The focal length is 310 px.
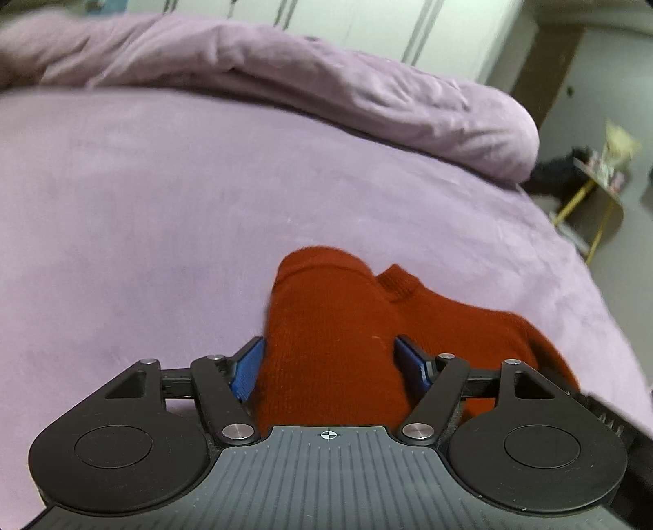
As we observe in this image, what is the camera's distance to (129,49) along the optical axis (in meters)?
0.40

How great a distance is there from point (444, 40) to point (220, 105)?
5.256 feet

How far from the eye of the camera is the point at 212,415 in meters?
0.07

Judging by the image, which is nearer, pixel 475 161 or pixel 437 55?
pixel 475 161

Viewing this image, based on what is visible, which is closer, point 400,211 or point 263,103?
point 400,211

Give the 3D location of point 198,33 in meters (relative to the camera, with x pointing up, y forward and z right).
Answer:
(0.448, 0.409, -0.247)

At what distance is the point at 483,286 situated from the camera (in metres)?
0.26

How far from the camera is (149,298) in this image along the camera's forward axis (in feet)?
0.49

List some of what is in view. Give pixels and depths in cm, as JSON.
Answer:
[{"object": "rust-red knitted garment", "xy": [338, 310], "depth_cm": 13.1}, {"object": "lilac bed sheet", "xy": [143, 224], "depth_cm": 18.8}]

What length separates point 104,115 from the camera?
0.32 meters

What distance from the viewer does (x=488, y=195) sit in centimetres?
47.1

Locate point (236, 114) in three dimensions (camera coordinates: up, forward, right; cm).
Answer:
(24.0, 41.6, -14.3)

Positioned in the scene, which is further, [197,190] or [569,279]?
[569,279]

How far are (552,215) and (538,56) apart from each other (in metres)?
2.08

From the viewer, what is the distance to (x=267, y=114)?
0.45 meters

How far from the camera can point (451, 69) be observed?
1.41 m

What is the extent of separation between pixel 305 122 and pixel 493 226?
33.9 cm

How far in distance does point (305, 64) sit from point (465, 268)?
16.74 inches
